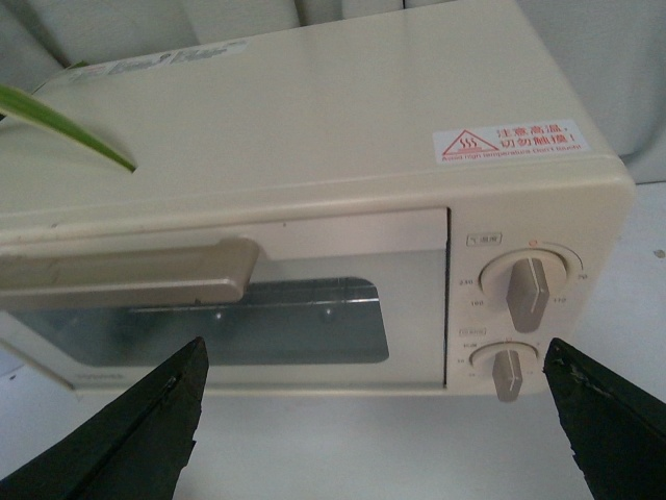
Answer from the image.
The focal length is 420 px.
I want the one farther from the camera, pixel (222,283) or pixel (198,75). Answer in a sentence. Given pixel (222,283) and pixel (198,75), the farther one from the lens is pixel (198,75).
I want the one farther from the camera, the handle at pixel (126,273) or pixel (225,380). Answer in a sentence. Given the handle at pixel (126,273) and pixel (225,380), the farther one from the lens is pixel (225,380).
I want the one farther from the camera, pixel (478,315) or pixel (449,200). Answer in a sentence. Given pixel (478,315) and pixel (449,200), the farther one from the lens is pixel (478,315).
Could you estimate how far pixel (185,186) is from the camera? (in m) Tell me briefly. The depth of pixel (185,186) is 0.180 meters.
